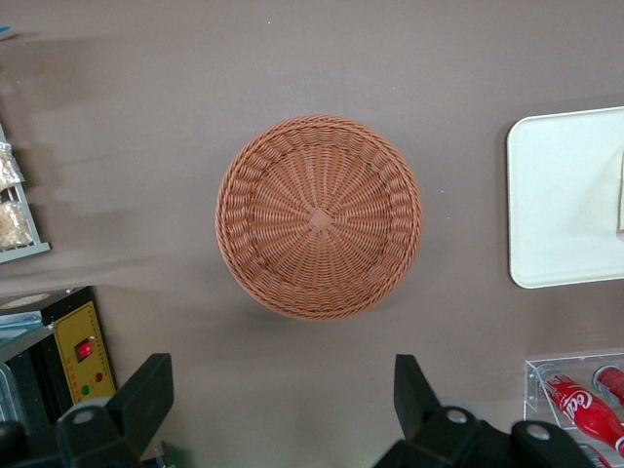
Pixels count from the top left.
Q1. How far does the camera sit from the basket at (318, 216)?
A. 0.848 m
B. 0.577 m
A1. B

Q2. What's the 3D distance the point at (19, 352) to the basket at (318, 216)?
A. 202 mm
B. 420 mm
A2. B

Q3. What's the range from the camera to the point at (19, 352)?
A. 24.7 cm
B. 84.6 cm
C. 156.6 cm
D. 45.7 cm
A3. D

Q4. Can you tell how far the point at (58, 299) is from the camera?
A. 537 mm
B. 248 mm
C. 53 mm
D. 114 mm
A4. A

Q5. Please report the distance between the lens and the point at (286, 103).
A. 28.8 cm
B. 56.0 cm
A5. B

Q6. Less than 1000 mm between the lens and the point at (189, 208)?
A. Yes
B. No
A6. A

